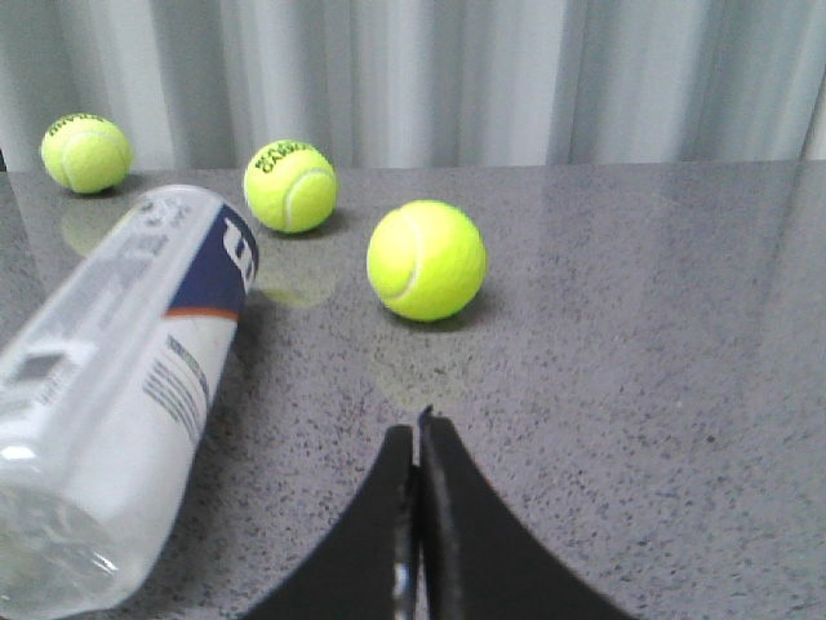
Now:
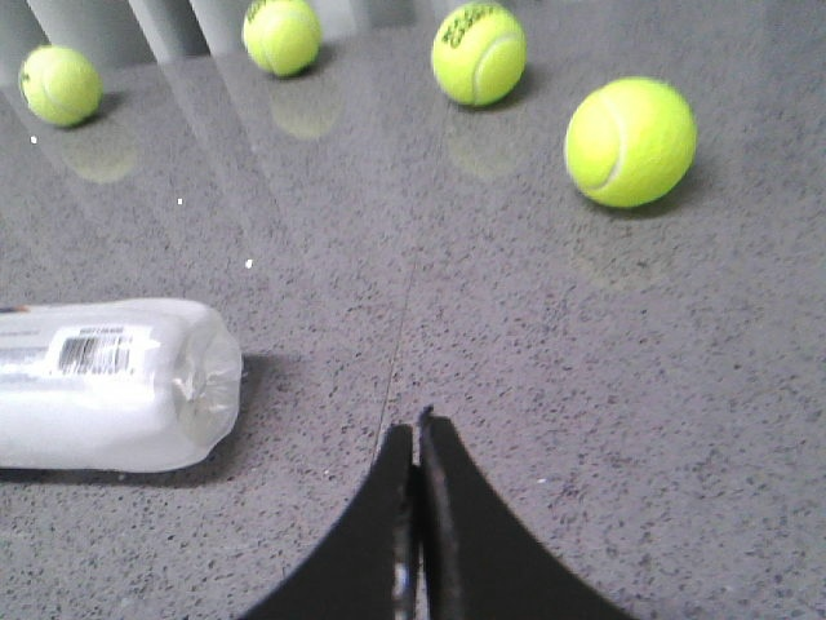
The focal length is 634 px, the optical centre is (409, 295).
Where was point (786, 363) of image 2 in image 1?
[574, 459]
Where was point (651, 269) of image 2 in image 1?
[447, 375]
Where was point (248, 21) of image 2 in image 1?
[50, 135]
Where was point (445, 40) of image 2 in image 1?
[258, 166]
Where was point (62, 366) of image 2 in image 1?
out of view
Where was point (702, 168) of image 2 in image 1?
[493, 295]
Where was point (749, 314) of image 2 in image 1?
[538, 416]
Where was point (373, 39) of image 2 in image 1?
[189, 175]
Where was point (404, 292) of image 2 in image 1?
hidden
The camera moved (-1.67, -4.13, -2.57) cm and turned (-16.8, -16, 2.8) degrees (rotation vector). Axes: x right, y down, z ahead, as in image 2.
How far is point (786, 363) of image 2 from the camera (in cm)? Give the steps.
Same point in image 1: (574, 459)
Lens distortion: small
Without the rotation = (574, 459) rotated by (16.8, 16, -2.8) degrees = (780, 263)
Parallax in y = 263 - 363 = -100 px
Pixels from centre = 263 - 295 = -32 px
Depth = (focal length * move down - pixels from centre * move ahead) / parallax = (634 * (-4.13) - (-32) * (-2.57)) / (-100) = (-2618.42 - 82.24) / (-100) = -2700.66 / (-100) = 27.0 cm
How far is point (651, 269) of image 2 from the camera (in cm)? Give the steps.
Same point in image 1: (447, 375)
Lens distortion: small
Without the rotation = (447, 375) rotated by (16.8, 16, -2.8) degrees = (634, 179)
Parallax in y = 179 - 269 = -90 px
Pixels from centre = 179 - 295 = -116 px
Depth = (focal length * move down - pixels from centre * move ahead) / parallax = (634 * (-4.13) - (-116) * (-2.57)) / (-90) = (-2618.42 - 298.12) / (-90) = -2916.54 / (-90) = 32.4 cm
